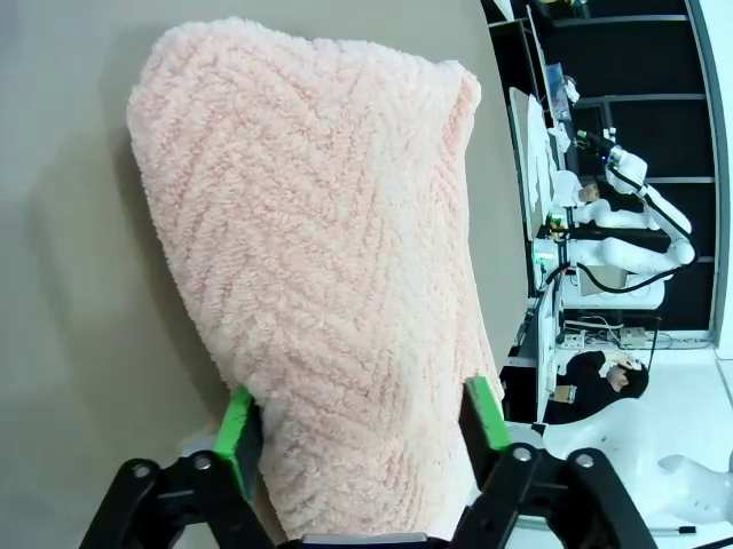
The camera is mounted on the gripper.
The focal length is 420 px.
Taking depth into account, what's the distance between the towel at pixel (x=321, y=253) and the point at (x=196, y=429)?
approx 8.5 cm
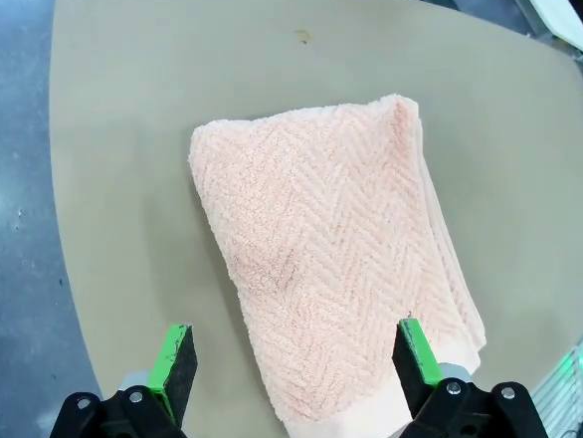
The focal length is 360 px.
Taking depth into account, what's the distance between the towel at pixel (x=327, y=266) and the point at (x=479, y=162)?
approx 28.7 cm
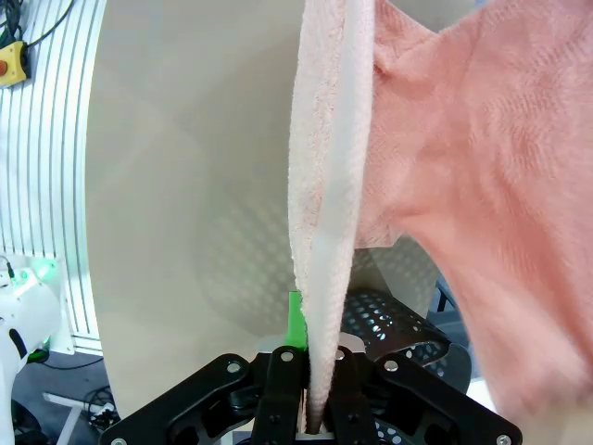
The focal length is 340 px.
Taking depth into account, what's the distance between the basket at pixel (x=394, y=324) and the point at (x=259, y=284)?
approx 21.7 cm
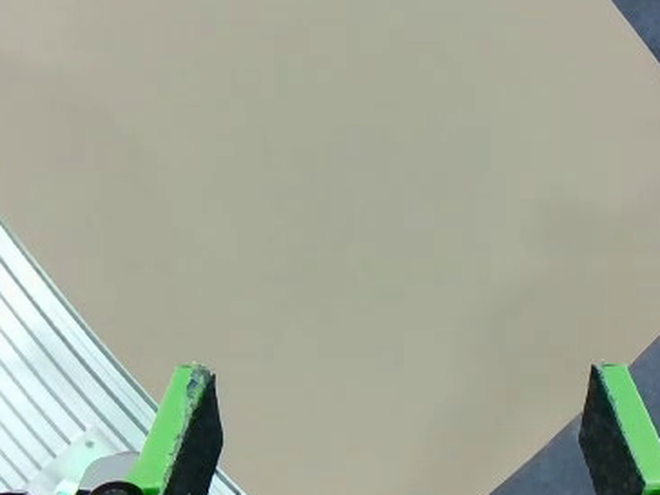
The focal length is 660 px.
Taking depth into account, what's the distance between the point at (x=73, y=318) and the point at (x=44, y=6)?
approx 35.8 cm
